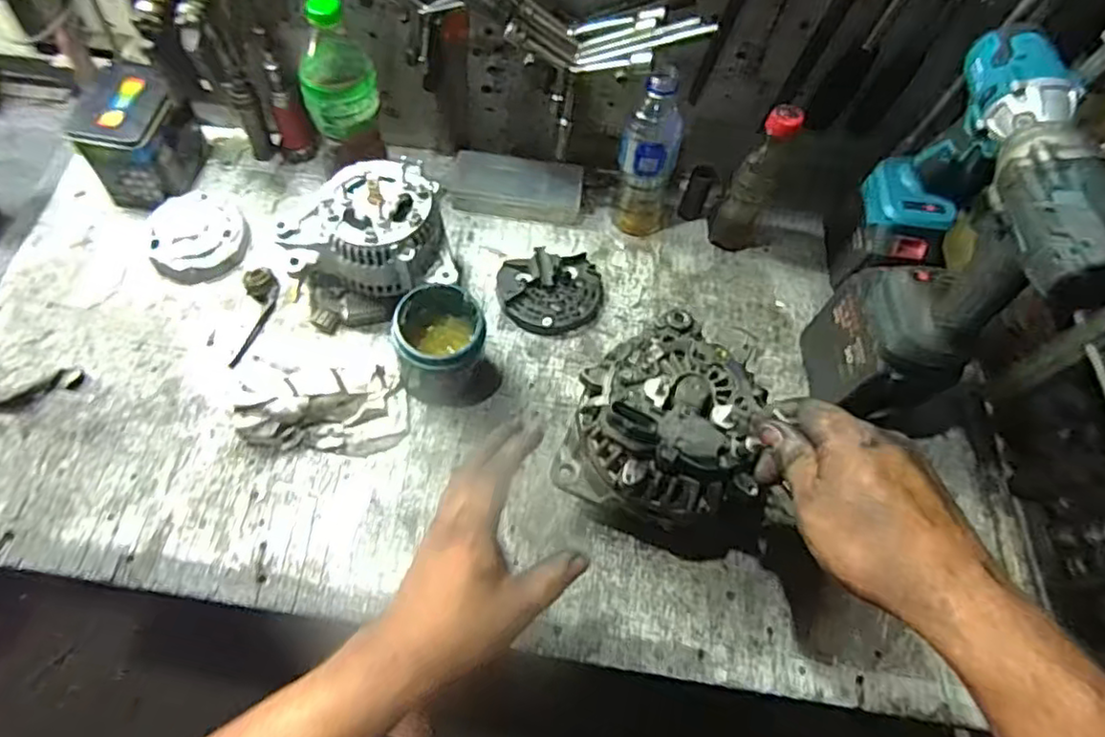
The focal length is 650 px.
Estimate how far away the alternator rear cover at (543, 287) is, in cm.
75.2
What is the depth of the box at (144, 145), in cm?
80.4
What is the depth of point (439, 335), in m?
0.64
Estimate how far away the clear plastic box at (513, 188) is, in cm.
82.6
